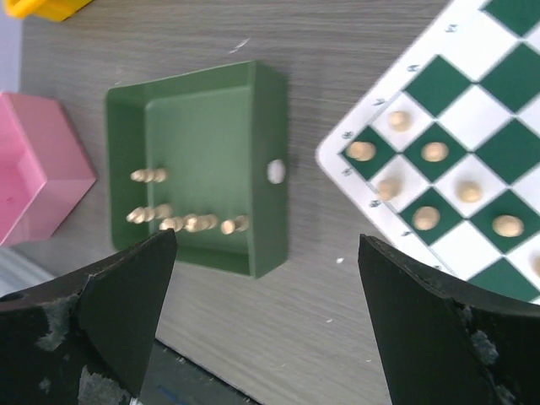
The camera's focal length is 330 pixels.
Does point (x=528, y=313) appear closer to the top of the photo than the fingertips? No
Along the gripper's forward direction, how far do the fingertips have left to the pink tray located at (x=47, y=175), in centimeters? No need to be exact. 20 cm
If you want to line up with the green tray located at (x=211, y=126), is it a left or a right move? Left
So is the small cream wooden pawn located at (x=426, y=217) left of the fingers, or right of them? Right
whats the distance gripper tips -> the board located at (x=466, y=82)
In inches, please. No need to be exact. 8 in
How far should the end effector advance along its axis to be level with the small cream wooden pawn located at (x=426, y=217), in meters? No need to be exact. 0.07 m
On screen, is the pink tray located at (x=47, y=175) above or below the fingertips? Above
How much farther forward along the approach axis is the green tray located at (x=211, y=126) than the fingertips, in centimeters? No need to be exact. 21 cm
